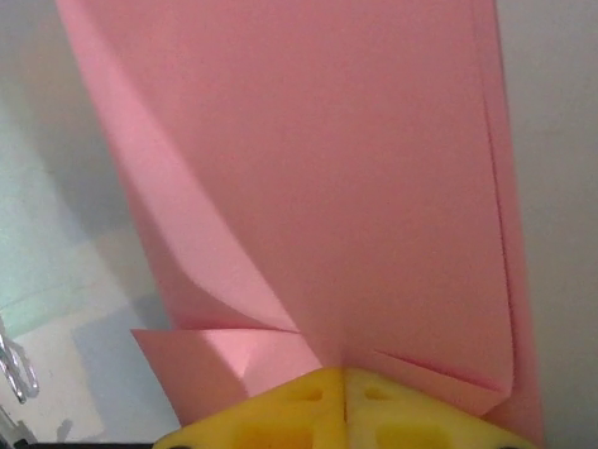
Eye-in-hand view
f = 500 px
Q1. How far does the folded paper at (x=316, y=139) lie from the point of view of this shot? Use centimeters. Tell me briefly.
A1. Roughly 7.8 centimeters from the viewpoint.

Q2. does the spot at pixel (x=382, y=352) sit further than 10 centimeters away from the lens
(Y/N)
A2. N

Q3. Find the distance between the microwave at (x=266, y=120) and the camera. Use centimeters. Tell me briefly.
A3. This photo doesn't show any microwave.

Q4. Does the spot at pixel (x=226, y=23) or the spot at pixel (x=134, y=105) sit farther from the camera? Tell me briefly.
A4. The spot at pixel (x=134, y=105) is further.

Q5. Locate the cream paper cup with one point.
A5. I don't see the cream paper cup anywhere in the frame.

